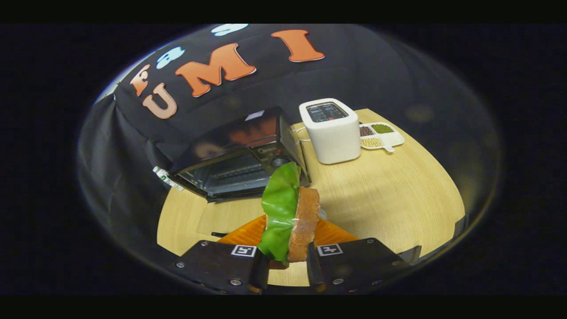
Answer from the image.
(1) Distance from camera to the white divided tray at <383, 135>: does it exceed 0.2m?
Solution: yes
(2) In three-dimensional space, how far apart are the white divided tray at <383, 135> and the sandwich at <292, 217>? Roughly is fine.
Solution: 0.41m
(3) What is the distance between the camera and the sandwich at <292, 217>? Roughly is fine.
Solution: 0.10m
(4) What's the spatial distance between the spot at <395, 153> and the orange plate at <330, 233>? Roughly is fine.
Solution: 0.35m
